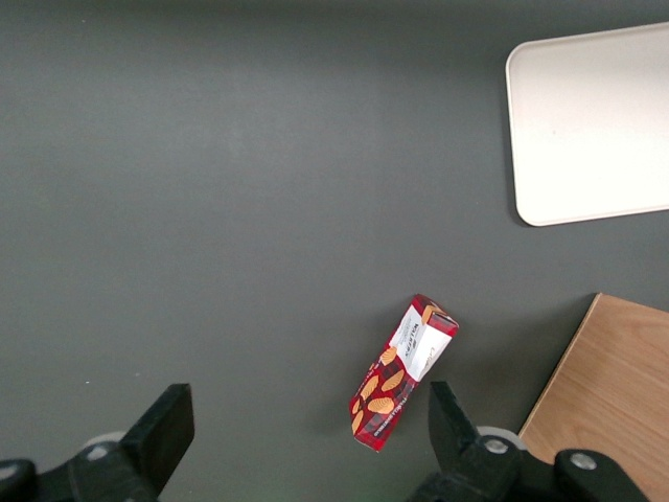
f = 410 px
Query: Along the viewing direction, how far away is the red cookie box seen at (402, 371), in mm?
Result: 564
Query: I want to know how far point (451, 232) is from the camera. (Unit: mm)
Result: 624
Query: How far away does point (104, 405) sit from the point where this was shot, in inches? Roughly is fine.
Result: 26
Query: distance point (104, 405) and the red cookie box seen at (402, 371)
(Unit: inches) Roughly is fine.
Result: 19
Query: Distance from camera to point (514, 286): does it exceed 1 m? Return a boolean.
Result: false
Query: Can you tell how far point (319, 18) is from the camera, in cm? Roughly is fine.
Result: 58
